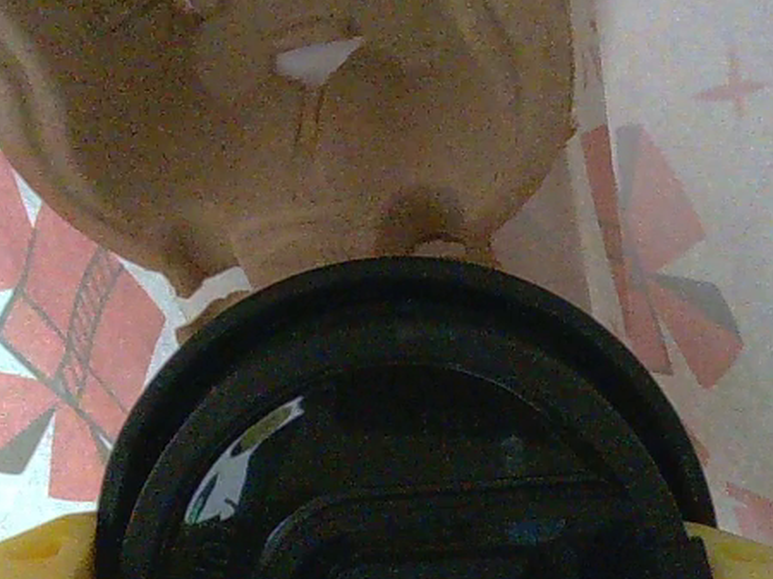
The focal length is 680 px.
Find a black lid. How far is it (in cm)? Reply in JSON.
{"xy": [402, 492], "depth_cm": 8.5}
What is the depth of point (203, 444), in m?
0.085
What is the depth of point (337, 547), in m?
0.084
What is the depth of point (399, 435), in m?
0.087
